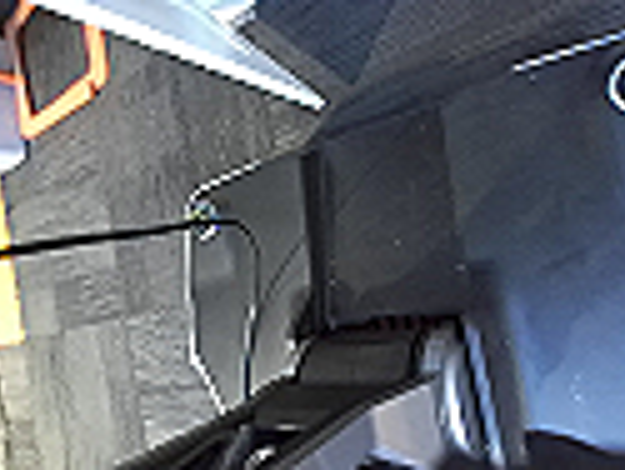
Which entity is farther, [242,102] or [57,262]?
[57,262]

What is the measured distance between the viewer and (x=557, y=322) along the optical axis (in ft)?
1.283

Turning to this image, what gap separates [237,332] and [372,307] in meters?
0.205

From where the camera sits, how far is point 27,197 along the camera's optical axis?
4.851 feet

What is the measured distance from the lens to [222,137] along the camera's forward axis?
1.006 m

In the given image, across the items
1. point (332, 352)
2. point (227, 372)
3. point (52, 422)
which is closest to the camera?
point (332, 352)

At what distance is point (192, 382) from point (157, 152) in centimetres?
58.4

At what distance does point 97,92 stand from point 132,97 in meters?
0.161

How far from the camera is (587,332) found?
37.7cm

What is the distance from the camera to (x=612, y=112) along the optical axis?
38.0cm

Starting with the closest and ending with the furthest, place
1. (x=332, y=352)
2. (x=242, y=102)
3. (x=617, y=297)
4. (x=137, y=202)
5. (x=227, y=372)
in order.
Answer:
(x=617, y=297)
(x=332, y=352)
(x=227, y=372)
(x=242, y=102)
(x=137, y=202)

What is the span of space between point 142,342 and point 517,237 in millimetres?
1024

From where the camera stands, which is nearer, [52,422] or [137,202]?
[137,202]

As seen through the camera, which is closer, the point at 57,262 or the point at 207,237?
the point at 207,237

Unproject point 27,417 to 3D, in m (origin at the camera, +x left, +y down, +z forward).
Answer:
(0.978, 0.628, 1.501)

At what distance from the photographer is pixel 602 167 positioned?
0.382 metres

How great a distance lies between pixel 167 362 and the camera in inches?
43.69

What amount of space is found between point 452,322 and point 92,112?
1225mm

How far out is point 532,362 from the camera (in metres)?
0.400

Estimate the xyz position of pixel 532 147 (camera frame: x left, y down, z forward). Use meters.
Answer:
(-0.211, -0.084, 0.416)

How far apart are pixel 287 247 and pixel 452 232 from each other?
0.211 metres

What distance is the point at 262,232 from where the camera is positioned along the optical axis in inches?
23.85

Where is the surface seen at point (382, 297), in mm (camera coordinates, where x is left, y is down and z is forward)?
(-84, 74, 518)
